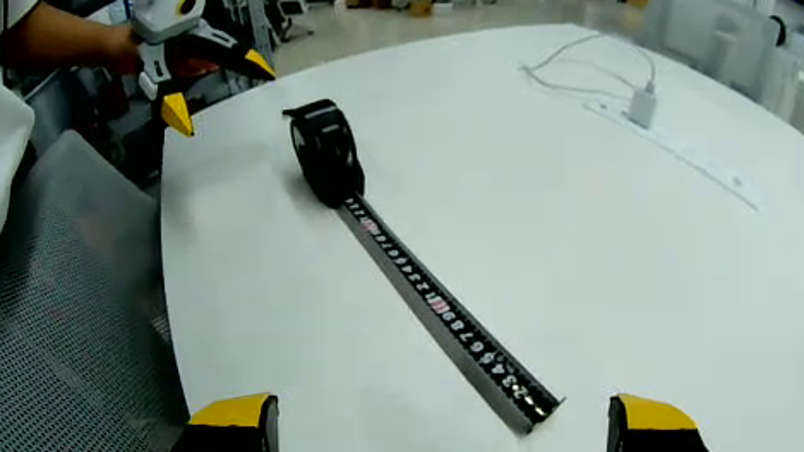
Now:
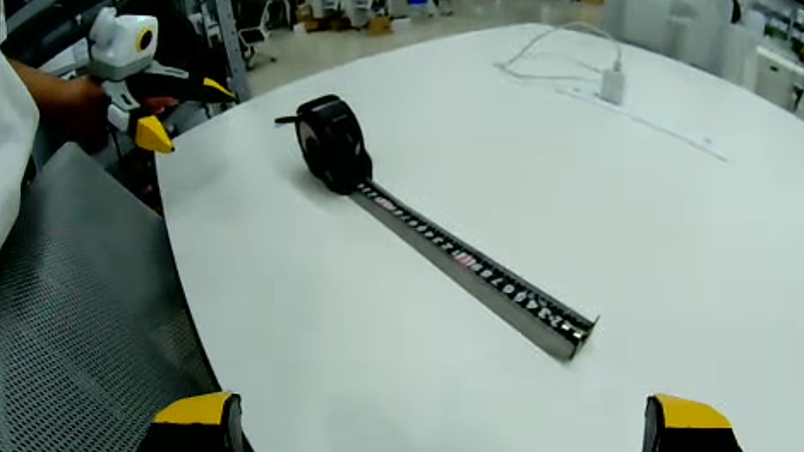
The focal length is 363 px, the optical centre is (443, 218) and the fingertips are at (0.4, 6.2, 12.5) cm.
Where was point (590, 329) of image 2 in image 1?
[555, 407]
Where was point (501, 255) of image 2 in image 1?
[479, 303]
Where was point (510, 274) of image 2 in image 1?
[481, 330]
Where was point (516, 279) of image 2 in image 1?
[487, 337]
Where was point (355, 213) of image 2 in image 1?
[339, 230]
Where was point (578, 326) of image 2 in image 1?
[542, 402]
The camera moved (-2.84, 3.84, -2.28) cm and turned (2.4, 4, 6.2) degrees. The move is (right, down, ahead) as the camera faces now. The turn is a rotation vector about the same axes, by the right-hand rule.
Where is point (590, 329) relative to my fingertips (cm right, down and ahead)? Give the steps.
Same point in image 1: (555, 407)
Lens distortion: too large to triangulate
Estimated depth ≈ 20.2 cm
Right of the camera ≈ 9.0 cm
Down from the camera ≈ 6.7 cm
From the fingertips = (right, down, depth) − fingertips = (9.0, 6.7, 20.2) − (0.4, 6.2, 12.5) = (8.6, 0.5, 7.7) cm
Between the fingers? no
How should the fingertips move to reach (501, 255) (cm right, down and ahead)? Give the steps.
Same point in image 1: (479, 303)
Lens distortion: small
With the camera's turn undone = (479, 303) rotated by (-2.4, -4, -6.2) degrees = (464, 316)
Disparity in y = 316 − 255 = 61 px
Pixels from centre = 316 − 218 = 98 px
Depth = (focal length × move down − pixels from centre × move ahead) ÷ disparity = (363 × 3.84 − 98 × (-2.28)) ÷ 61 = (1393.92 − (-223.44)) ÷ 61 = 1617.36 ÷ 61 = 26.5 cm
Right of the camera = (x − centre x) × depth ÷ focal length = (501 − 443) × 26.5 ÷ 363 = 4.2 cm
Down from the camera = (y − centre y) × depth ÷ focal length = (255 − 218) × 26.5 ÷ 363 = 2.7 cm
From the fingertips = (right, down, depth) − fingertips = (4.2, 2.7, 26.5) − (0.4, 6.2, 12.5) = (3.8, -3.5, 14.0) cm
Between the fingers? no
